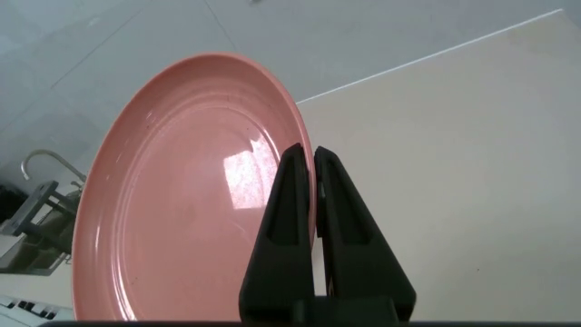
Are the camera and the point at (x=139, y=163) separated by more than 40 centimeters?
No.
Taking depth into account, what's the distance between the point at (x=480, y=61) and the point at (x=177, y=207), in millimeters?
562 millimeters.
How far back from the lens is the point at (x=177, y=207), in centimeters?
16.6 centimeters.
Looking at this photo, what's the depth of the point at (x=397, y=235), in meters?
0.347 meters.
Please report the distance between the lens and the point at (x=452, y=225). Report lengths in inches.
12.6 inches.
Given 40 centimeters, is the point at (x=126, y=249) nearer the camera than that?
Yes.
